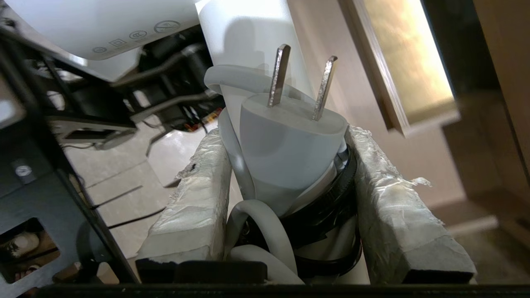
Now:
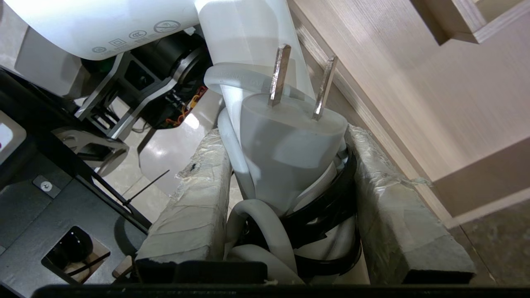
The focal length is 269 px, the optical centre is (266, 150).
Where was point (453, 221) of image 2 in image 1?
hidden
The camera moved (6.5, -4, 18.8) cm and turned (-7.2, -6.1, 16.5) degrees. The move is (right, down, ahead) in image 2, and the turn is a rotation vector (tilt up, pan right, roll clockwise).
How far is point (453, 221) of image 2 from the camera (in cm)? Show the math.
Match in image 1: hidden, so can't triangulate
Estimated depth ≈ 45.5 cm
